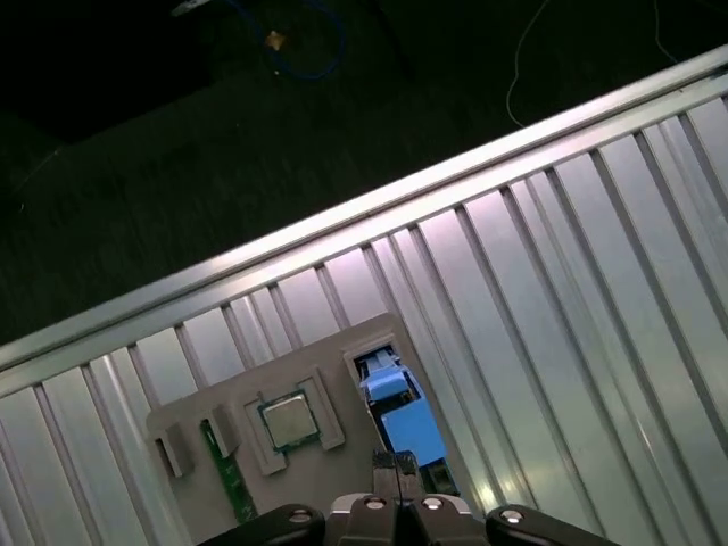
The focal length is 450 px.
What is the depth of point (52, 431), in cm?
34.3
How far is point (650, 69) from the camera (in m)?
1.191
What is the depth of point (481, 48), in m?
1.186
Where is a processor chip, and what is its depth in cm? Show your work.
Pixel: (287, 415)
Edge pixels: (280, 398), (299, 444)
Span in the image = √((299 − 280)² + (444 − 398)²) = 50 px
Actual span ≈ 3.6 cm
Distance = focal length × actual span / span in the image = 450 × 3.6 / 50 = 32.4 cm
